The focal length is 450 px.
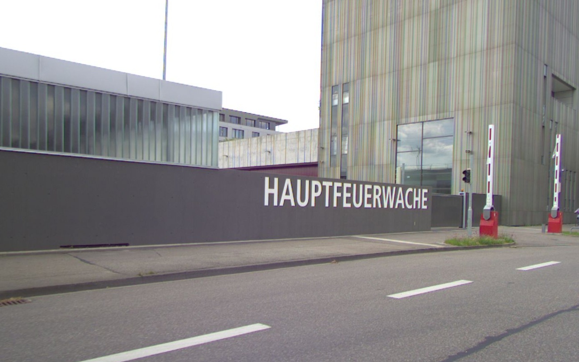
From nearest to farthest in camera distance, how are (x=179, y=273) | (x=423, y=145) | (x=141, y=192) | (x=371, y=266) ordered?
(x=179, y=273) < (x=371, y=266) < (x=141, y=192) < (x=423, y=145)

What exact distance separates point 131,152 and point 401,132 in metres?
31.6

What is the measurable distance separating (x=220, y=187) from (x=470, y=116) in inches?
1062

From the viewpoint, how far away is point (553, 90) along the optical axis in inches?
1805

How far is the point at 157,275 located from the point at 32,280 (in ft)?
7.38

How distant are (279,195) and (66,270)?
952 centimetres

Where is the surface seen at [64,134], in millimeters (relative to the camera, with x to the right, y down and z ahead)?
(-5938, -1194, 11245)

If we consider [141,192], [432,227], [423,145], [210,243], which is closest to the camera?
[141,192]

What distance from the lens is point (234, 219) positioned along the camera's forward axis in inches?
605

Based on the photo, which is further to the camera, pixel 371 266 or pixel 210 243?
pixel 210 243

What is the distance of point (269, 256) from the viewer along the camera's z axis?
38.1ft

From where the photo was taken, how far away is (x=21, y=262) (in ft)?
29.2

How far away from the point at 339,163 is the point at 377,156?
13.9ft

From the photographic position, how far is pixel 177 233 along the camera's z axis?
1363 centimetres

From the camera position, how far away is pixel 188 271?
907cm

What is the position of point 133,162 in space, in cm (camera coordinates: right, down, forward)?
(-453, -53, 1261)

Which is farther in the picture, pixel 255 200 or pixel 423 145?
pixel 423 145

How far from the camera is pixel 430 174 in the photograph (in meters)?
44.3

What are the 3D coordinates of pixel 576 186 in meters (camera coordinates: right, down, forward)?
(26.48, 0.60, 45.04)

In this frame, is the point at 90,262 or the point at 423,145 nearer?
the point at 90,262

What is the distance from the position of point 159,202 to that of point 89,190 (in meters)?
2.21

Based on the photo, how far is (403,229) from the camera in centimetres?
2319

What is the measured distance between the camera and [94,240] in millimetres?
11725
